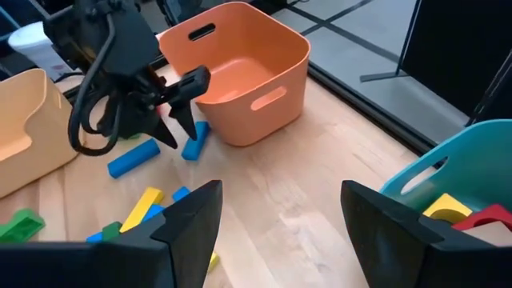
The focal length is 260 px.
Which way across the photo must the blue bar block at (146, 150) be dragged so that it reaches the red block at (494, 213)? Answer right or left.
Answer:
Right
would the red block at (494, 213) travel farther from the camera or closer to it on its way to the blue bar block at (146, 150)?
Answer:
Farther
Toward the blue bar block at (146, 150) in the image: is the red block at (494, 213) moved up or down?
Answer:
Up
